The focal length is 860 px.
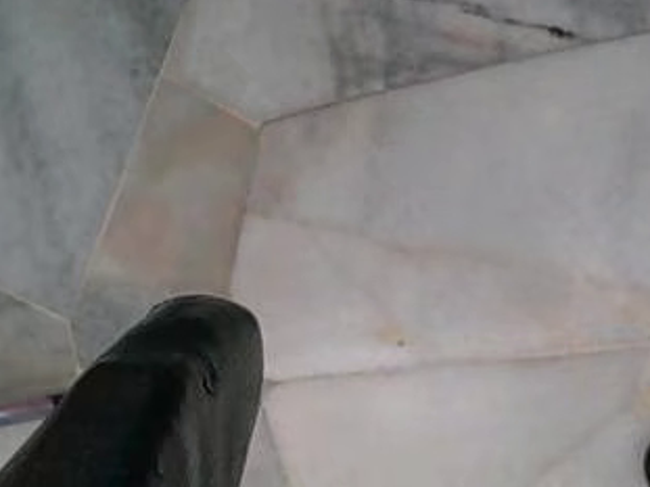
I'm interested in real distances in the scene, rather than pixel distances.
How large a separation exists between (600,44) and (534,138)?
9.1 centimetres

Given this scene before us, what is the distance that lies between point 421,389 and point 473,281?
0.099 m

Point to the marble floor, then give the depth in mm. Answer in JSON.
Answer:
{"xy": [494, 182], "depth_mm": 683}

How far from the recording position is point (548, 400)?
65.1 cm

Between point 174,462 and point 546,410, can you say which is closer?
point 174,462

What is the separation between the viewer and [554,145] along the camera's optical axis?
2.195 feet

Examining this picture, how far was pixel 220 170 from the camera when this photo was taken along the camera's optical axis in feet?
2.524

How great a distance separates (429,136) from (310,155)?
0.345 ft

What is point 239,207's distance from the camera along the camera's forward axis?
0.759m

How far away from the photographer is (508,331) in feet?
2.188

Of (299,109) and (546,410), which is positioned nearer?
(546,410)

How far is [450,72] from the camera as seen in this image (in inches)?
27.73

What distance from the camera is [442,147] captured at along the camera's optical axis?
2.299ft

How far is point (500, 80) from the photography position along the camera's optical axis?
689 millimetres

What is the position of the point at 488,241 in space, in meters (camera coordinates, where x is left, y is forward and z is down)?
(-0.133, 0.680, -0.001)

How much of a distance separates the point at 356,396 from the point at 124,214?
272 millimetres

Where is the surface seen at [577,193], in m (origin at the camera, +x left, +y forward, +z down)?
(-0.201, 0.659, -0.040)

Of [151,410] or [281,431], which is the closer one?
[151,410]
